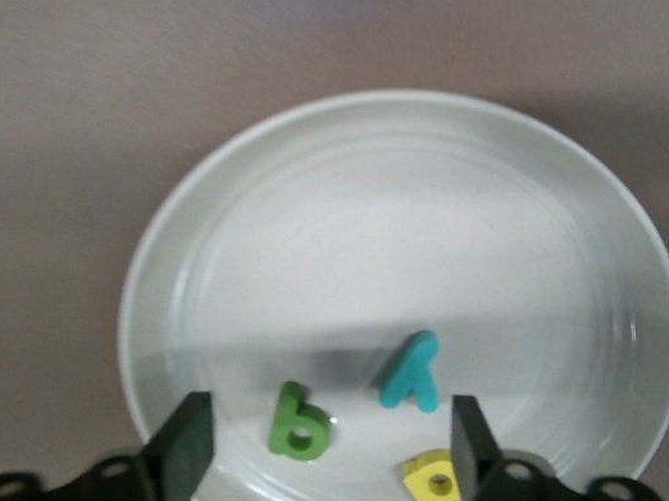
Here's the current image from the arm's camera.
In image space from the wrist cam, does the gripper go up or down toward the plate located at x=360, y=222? Up
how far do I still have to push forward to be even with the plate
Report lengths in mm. 24 millimetres
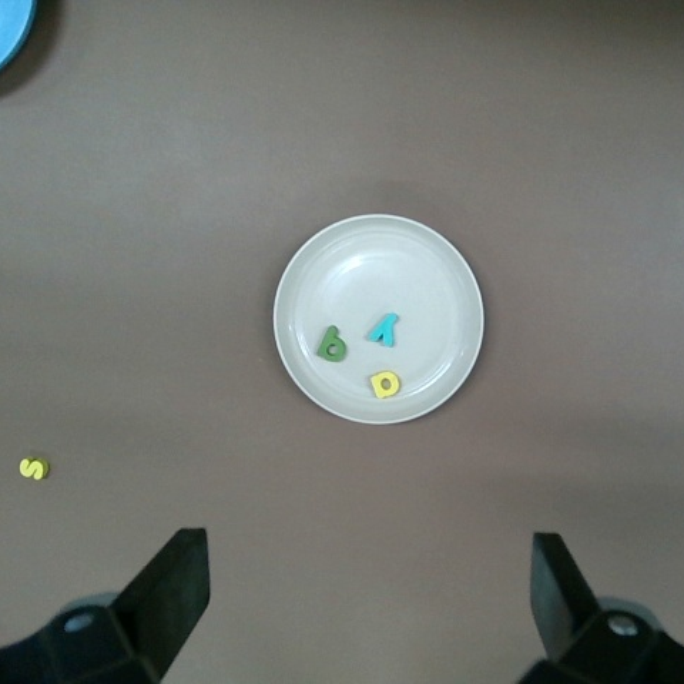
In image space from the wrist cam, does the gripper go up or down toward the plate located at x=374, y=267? Up
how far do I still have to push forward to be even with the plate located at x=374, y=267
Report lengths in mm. 382 millimetres
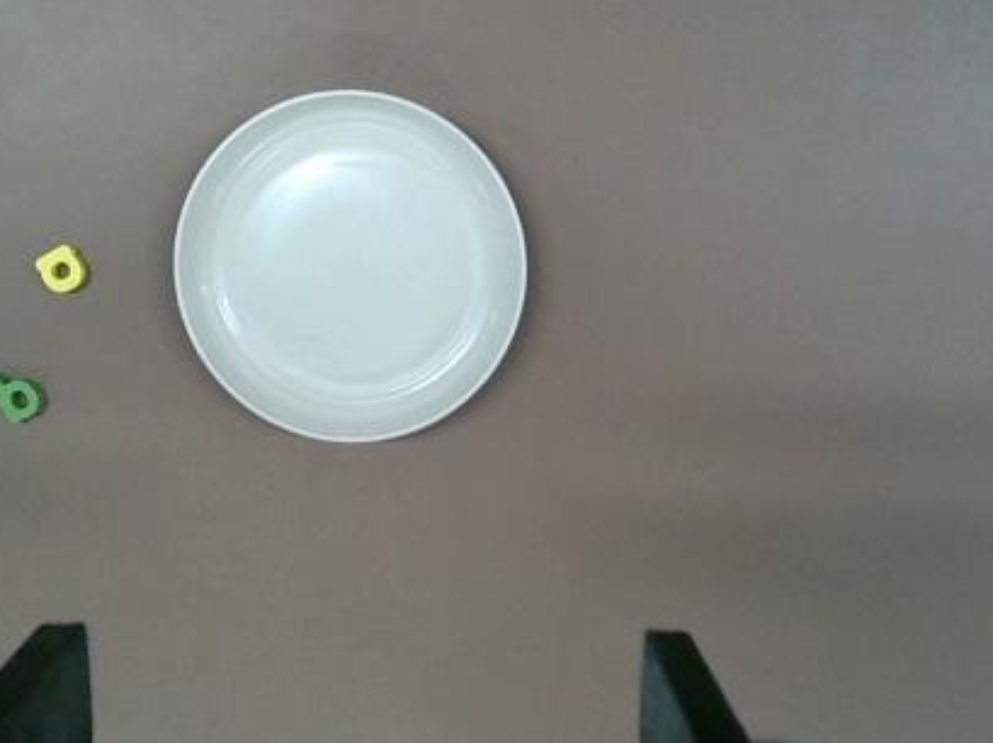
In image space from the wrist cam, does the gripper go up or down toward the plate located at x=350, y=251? Up
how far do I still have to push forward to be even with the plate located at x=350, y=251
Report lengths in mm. 390 millimetres
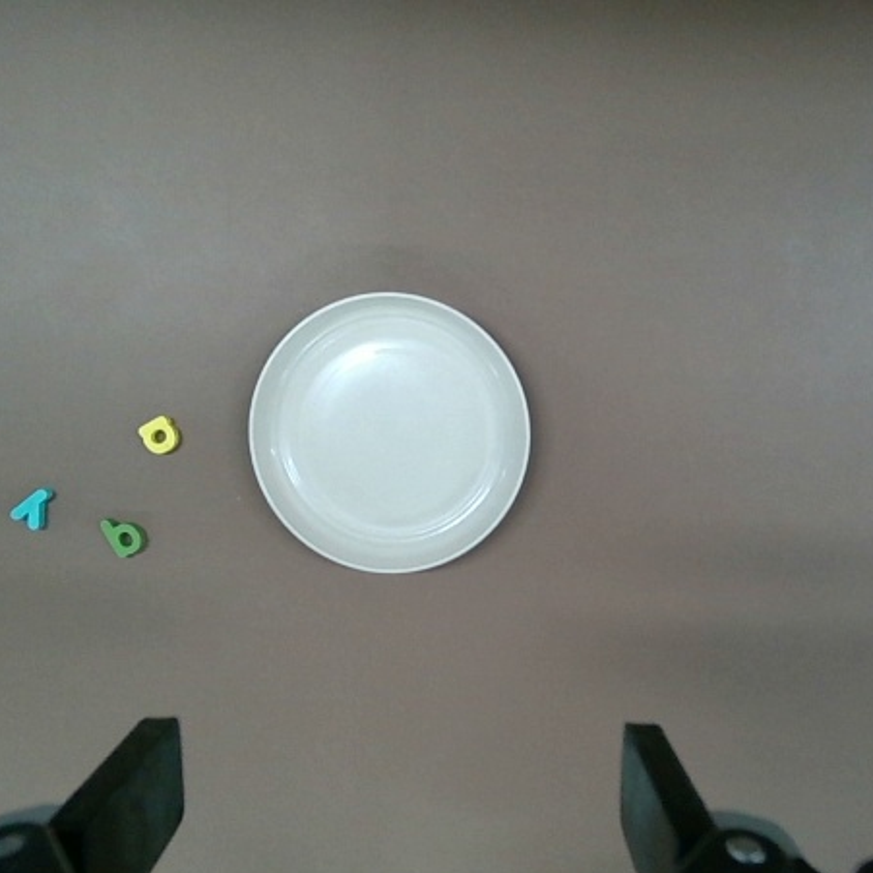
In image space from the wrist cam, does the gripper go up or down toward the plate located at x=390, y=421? Up
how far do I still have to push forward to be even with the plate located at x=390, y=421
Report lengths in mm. 390 millimetres
